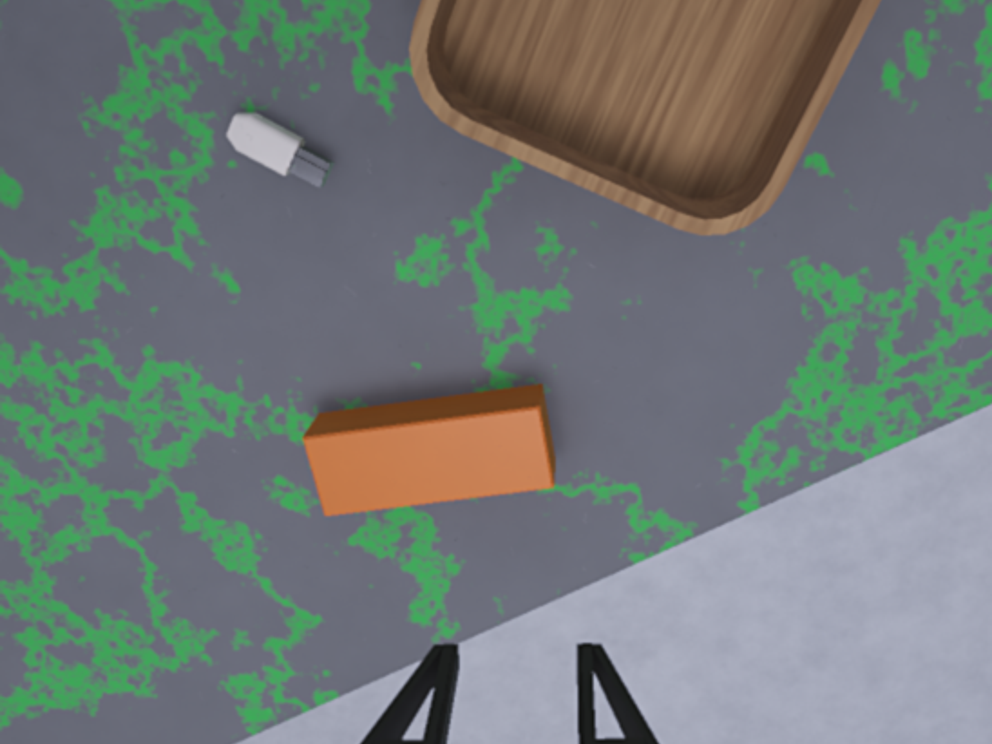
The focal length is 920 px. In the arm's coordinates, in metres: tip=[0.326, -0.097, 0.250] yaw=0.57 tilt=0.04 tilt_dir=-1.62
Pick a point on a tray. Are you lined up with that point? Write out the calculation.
Tray: pixel (648, 64)
Spot straight below the gripper: (564, 235)
Offset right in the image ≈ 0.035 m
Offset up in the image ≈ 0.074 m
Image right, in the arm's axes = (cos(yaw), sin(yaw)) = (cos(0.57), sin(0.57)) = (0.842, 0.540)
Image up, in the arm's axes = (-sin(yaw), cos(yaw)) = (-0.540, 0.842)
Move = offset right * image right + offset up * image up = 0.035 * (0.842, 0.540) + 0.074 * (-0.540, 0.842) = (-0.010, 0.081) m
Target = tip + move = (0.326, -0.097) + (-0.010, 0.081) = (0.316, -0.016) m
Length of the move = sqrt((-0.010)^2 + 0.081^2) = 0.082 m
Lined up (within 0.02 m)? 0.082 >= 0.02, so no
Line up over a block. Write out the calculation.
Block: pixel (431, 449)
Spot straight below the gripper: (564, 235)
Offset right in the image ≈ -0.061 m
Offset up in the image ≈ -0.093 m
Image right, in the arm's axes = (cos(yaw), sin(yaw)) = (cos(0.57), sin(0.57)) = (0.842, 0.540)
Image up, in the arm's axes = (-sin(yaw), cos(yaw)) = (-0.540, 0.842)
Move = offset right * image right + offset up * image up = -0.061 * (0.842, 0.540) + (-0.093) * (-0.540, 0.842) = (-0.001, -0.111) m
Target = tip + move = (0.326, -0.097) + (-0.001, -0.111) = (0.325, -0.208) m
Length of the move = sqrt((-0.001)^2 + (-0.111)^2) = 0.111 m
Already lined up (within 0.02 m)? 0.111 >= 0.02, so no
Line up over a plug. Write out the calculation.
Plug: pixel (277, 149)
Spot straight below the gripper: (564, 235)
Offset right in the image ≈ -0.121 m
Offset up in the image ≈ 0.039 m
Image right, in the arm's axes = (cos(yaw), sin(yaw)) = (cos(0.57), sin(0.57)) = (0.842, 0.540)
Image up, in the arm's axes = (-sin(yaw), cos(yaw)) = (-0.540, 0.842)
Move = offset right * image right + offset up * image up = -0.121 * (0.842, 0.540) + 0.039 * (-0.540, 0.842) = (-0.123, -0.033) m
Target = tip + move = (0.326, -0.097) + (-0.123, -0.033) = (0.203, -0.130) m
Length of the move = sqrt((-0.123)^2 + (-0.033)^2) = 0.127 m
Already lined up (within 0.02 m)? 0.127 >= 0.02, so no
